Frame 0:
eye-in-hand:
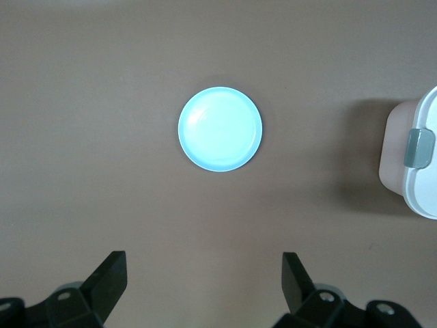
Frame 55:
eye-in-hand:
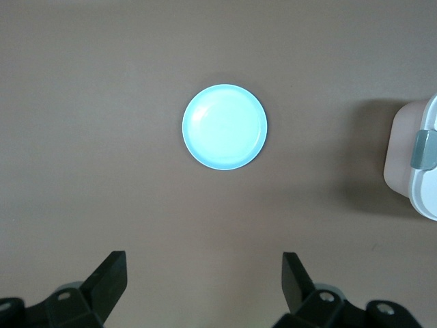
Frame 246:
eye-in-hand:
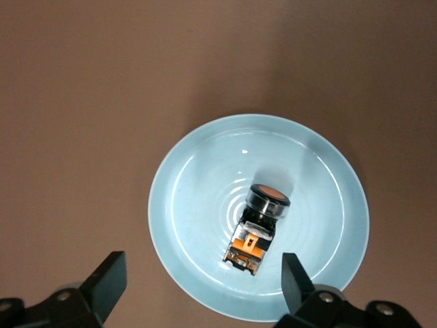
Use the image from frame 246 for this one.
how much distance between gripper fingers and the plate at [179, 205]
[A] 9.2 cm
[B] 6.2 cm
A

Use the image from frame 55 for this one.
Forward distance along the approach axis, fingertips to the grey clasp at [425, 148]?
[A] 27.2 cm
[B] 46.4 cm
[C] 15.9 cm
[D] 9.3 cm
A

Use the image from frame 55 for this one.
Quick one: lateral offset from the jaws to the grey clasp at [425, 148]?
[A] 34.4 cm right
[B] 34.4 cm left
A

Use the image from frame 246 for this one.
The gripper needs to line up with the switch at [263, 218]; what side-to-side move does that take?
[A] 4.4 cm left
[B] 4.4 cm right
B

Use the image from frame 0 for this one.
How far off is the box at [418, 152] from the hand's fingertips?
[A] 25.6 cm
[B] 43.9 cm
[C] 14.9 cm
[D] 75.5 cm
B

